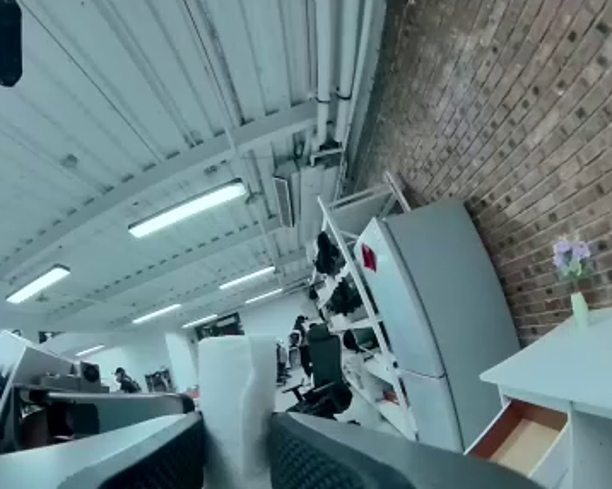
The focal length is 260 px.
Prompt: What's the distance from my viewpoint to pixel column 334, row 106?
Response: It's about 2351 millimeters away.

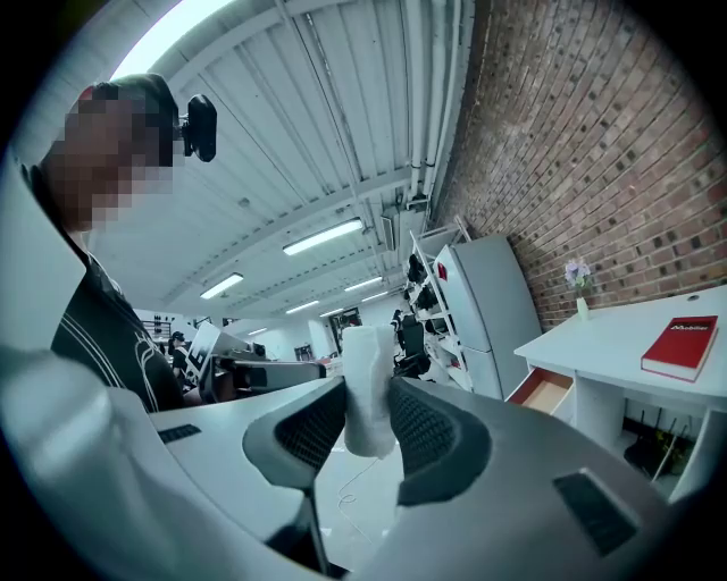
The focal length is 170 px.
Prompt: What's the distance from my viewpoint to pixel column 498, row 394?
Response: It's about 1075 millimeters away.

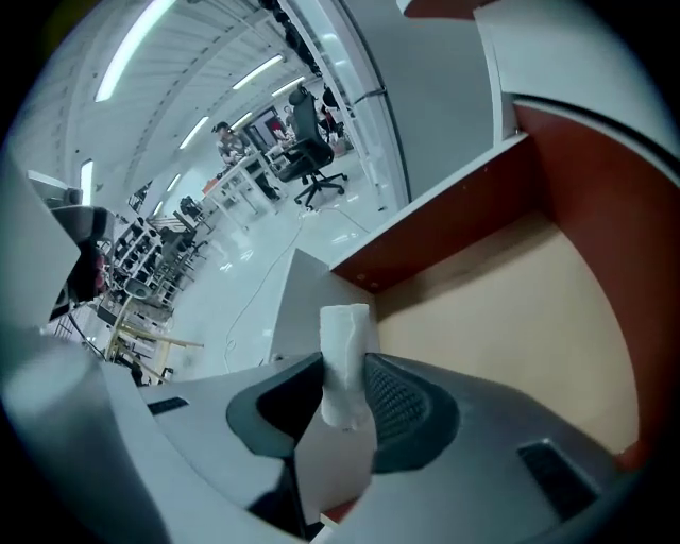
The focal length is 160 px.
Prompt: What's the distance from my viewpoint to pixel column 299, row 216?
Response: It's about 1741 millimeters away.

